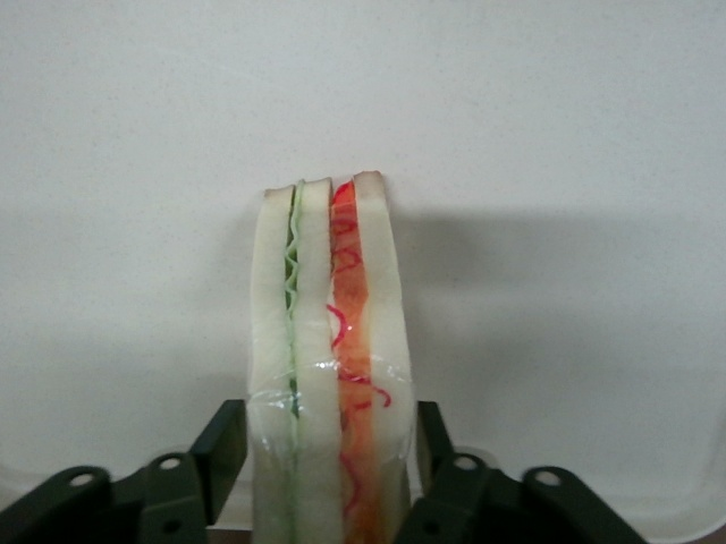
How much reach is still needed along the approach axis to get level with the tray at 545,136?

Around 0.022 m to go.

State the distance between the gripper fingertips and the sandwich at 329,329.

The fingertips are 0.052 m from the sandwich at 329,329.

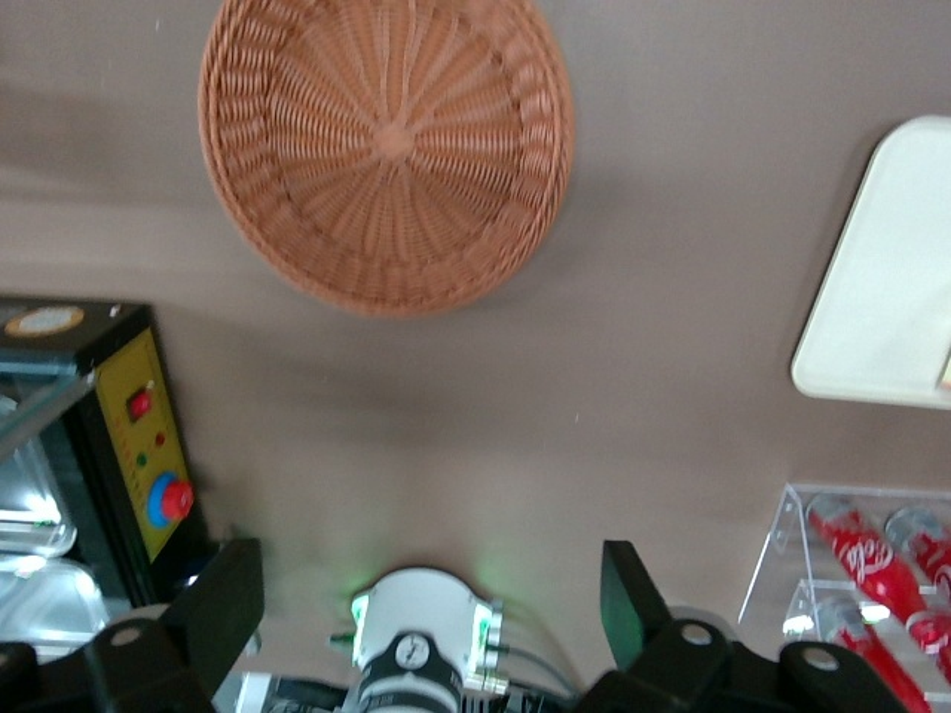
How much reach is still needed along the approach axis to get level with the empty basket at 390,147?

Around 0.370 m to go.

